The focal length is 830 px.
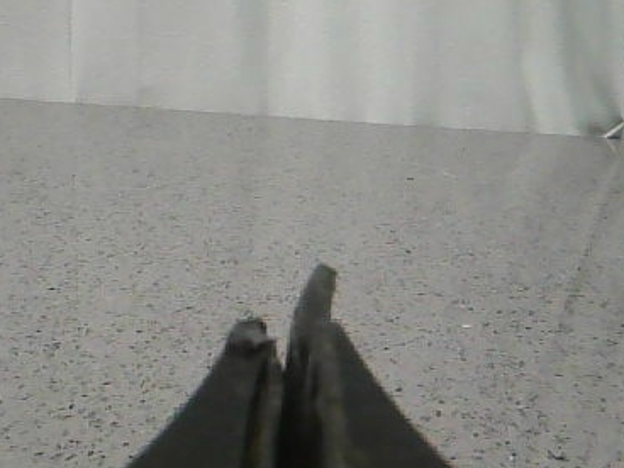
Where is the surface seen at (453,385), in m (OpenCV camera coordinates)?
(0.057, 0.061, 0.343)

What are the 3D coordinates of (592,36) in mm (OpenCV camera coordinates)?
(257, -181, 762)

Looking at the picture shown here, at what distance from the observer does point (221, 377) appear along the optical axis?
0.343ft

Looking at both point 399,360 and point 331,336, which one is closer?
point 331,336

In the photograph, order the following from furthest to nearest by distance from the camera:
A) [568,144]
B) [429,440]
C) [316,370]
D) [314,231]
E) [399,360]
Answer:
1. [568,144]
2. [314,231]
3. [399,360]
4. [429,440]
5. [316,370]

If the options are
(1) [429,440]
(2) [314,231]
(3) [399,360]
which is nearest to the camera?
(1) [429,440]

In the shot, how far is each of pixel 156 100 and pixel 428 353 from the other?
0.501m

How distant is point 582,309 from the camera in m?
0.421

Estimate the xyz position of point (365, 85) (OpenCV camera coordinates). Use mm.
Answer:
(51, -141, 787)

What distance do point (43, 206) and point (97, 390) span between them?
0.748ft

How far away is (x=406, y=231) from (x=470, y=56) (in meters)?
0.319

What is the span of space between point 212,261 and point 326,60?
1.247 feet

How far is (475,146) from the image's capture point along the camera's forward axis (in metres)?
0.739

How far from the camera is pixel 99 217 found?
503 millimetres

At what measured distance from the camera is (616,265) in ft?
1.585

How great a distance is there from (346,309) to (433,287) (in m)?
0.056

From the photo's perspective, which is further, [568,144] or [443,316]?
[568,144]

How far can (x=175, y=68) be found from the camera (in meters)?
0.778

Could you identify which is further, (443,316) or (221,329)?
(443,316)

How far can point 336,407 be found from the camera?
3.71 inches

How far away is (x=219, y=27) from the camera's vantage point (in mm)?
765

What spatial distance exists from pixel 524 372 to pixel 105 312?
0.187 metres

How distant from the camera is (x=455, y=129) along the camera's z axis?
792 millimetres
